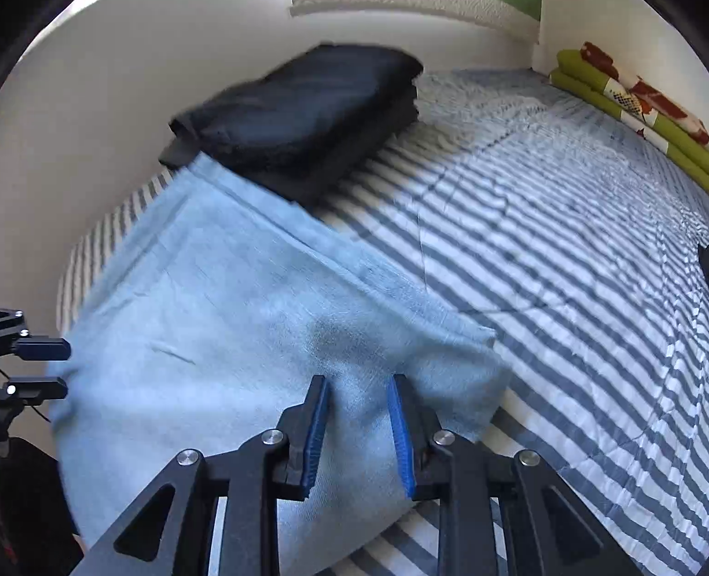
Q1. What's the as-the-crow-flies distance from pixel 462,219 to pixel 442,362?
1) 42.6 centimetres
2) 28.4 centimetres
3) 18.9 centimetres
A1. 3

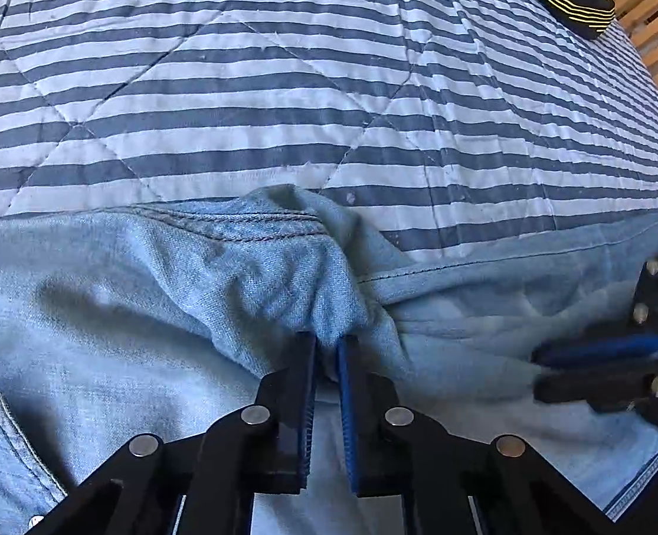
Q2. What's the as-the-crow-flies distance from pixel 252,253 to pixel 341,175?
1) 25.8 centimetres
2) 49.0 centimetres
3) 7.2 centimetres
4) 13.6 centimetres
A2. 3

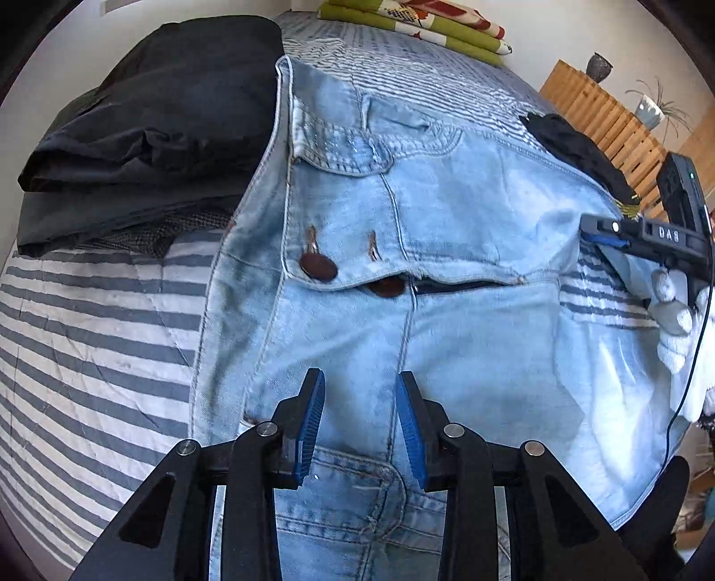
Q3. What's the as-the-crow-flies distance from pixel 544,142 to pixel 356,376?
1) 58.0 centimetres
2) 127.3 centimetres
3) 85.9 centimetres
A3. 1

